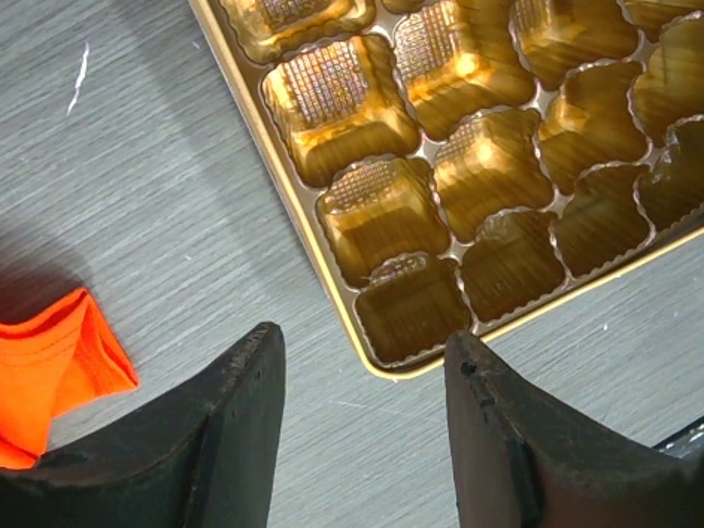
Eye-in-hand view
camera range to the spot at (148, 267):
26.6cm
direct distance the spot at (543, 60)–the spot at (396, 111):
5.6cm
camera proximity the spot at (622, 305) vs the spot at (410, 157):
The spot at (410, 157)
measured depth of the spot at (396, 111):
23.6cm
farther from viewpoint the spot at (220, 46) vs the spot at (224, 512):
The spot at (220, 46)
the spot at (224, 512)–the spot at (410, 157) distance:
14.9cm
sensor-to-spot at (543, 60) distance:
23.0cm
